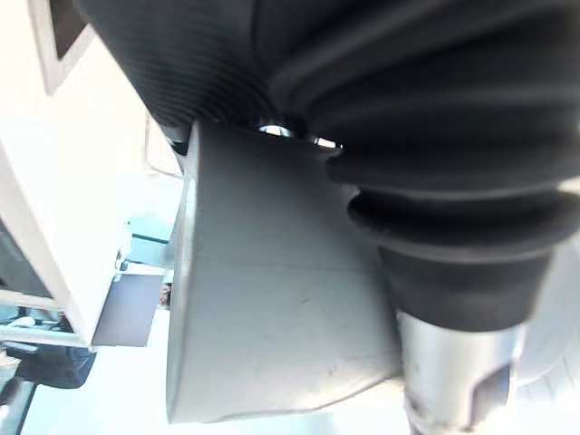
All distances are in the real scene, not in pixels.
I'd like to know the distance between the point at (439, 342) and the point at (276, 120). around 0.074 m
distance from camera to the point at (179, 373)? around 0.061 m
How far is the point at (376, 338) from where the picture was taken? around 0.079 m
is the point at (276, 120) further away than 0.06 m from cam
(Y/N) Y
Camera distance of the point at (427, 334)? around 0.069 m
Looking at this photo, what's the depth of the point at (321, 151)? around 0.080 m
depth of the point at (408, 391) around 0.080 m
Checking: how far is the point at (439, 342) from my camera right now? around 0.068 m
